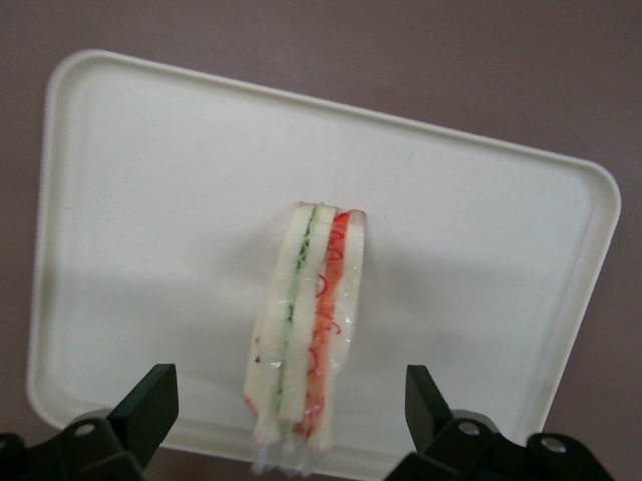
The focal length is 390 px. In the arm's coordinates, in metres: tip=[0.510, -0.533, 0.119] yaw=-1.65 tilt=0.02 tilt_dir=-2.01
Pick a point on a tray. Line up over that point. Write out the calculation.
Tray: pixel (150, 200)
Where the gripper would land: (298, 331)
Gap right in the image ≈ -0.102 m
Gap up in the image ≈ 0.066 m
Image right, in the arm's axes = (cos(yaw), sin(yaw)) = (cos(-1.65), sin(-1.65)) = (-0.079, -0.997)
Image up, in the arm's axes = (-sin(yaw), cos(yaw)) = (0.997, -0.079)
Move = gap right × image right + gap up × image up = -0.102 × (-0.079, -0.997) + 0.066 × (0.997, -0.079) = (0.074, 0.096) m
Goal = tip + move = (0.510, -0.533) + (0.074, 0.096) = (0.584, -0.437) m
Distance to move = √(0.074² + 0.096²) = 0.121 m
Already lined up (within 0.02 m)? 0.121 ≥ 0.02, so no
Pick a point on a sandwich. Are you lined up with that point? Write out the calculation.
Sandwich: pixel (306, 321)
Where the gripper would land: (298, 331)
Gap right in the image ≈ 0.004 m
Gap up in the image ≈ 0.005 m
Image right, in the arm's axes = (cos(yaw), sin(yaw)) = (cos(-1.65), sin(-1.65)) = (-0.079, -0.997)
Image up, in the arm's axes = (-sin(yaw), cos(yaw)) = (0.997, -0.079)
Move = gap right × image right + gap up × image up = 0.004 × (-0.079, -0.997) + 0.005 × (0.997, -0.079) = (0.005, -0.004) m
Goal = tip + move = (0.510, -0.533) + (0.005, -0.004) = (0.515, -0.537) m
Distance to move = √(0.005² + (-0.004)²) = 0.006 m
Lined up (within 0.02 m)? 0.006 < 0.02, so yes
